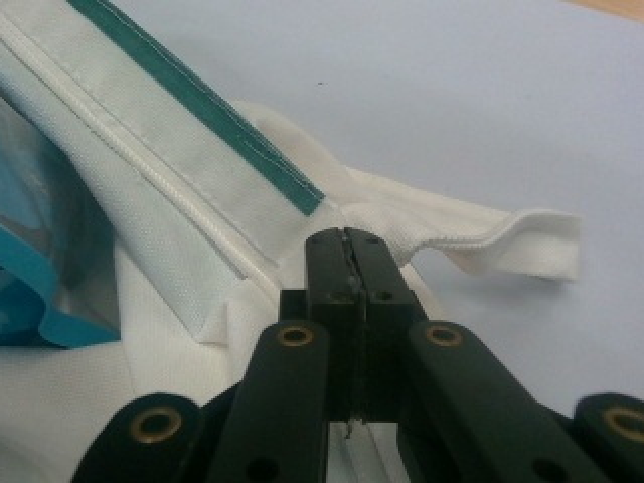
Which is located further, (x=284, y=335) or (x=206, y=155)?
(x=206, y=155)

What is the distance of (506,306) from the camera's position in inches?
6.45

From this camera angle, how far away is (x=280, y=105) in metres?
0.228

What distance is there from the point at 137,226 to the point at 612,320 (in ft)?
0.541

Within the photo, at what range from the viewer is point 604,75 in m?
0.222

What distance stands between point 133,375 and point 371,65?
193 mm

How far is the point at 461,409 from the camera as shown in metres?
0.058

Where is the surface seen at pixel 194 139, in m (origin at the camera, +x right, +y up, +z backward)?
(-0.039, 0.031, -0.132)

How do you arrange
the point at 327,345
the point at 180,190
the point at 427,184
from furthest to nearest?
the point at 427,184, the point at 180,190, the point at 327,345

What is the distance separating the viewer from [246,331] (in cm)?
12.9

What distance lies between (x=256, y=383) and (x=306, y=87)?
0.659 ft

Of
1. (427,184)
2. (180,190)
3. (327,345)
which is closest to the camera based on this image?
(327,345)

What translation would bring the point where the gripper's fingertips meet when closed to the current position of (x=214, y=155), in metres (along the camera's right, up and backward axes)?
(-0.037, 0.032, -0.019)

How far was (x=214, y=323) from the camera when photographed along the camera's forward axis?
0.136 m

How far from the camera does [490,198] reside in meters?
0.189

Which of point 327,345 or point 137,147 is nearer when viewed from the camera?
point 327,345

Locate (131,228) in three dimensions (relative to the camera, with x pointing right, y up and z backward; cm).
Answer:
(-5.9, 0.4, -13.3)

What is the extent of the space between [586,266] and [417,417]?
0.429 ft

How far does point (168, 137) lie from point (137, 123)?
0.037ft

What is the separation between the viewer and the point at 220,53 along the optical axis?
255 mm

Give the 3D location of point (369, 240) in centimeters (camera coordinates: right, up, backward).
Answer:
(1.2, 0.0, -11.1)

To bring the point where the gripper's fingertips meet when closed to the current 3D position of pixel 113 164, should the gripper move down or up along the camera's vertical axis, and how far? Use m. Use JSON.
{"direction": "up", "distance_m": 0.030}

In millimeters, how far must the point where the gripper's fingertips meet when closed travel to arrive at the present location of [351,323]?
34

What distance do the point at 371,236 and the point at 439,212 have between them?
7.7 centimetres

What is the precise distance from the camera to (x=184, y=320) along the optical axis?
143 millimetres

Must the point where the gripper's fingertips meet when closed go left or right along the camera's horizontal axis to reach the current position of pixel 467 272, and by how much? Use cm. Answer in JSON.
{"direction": "right", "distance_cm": 5.1}
